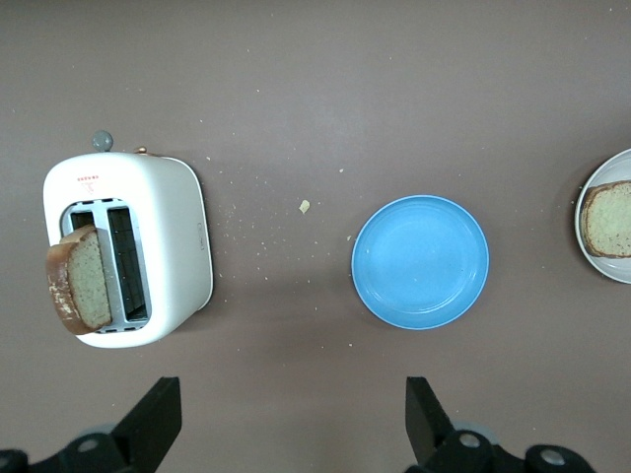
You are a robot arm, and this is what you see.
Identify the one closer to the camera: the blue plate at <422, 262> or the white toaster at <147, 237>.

The white toaster

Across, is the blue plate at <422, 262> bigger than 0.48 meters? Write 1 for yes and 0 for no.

0

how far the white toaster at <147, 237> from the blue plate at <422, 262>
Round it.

38 centimeters

